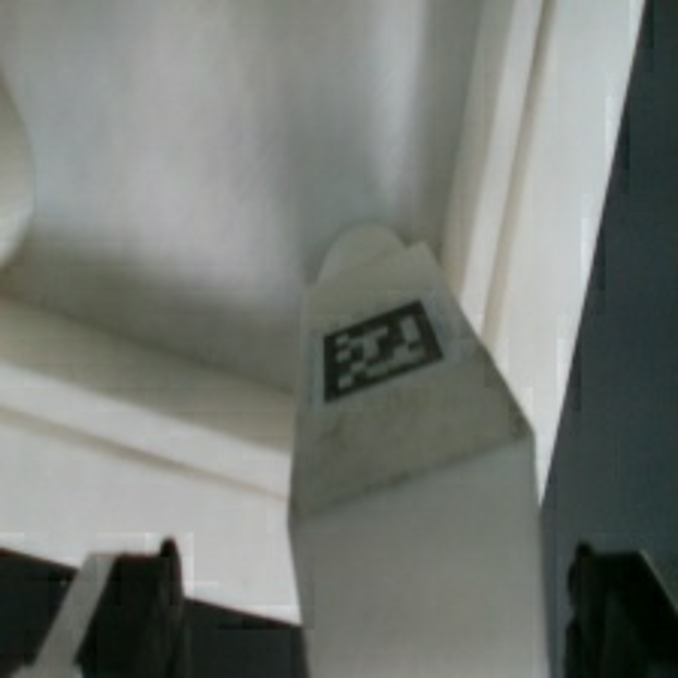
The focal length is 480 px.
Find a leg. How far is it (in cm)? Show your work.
Location: (388, 455)
Edges: (296, 463), (531, 447)
Size in pixels = √((531 − 296)² + (463 − 447)²) = 236 px
Actual size ≈ 3.0 cm
Depth = focal length × actual size ÷ size in pixels = 480 × 3.0 ÷ 236 = 6.1 cm
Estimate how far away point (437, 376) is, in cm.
7.2
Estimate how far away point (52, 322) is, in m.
0.136
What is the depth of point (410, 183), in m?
0.139
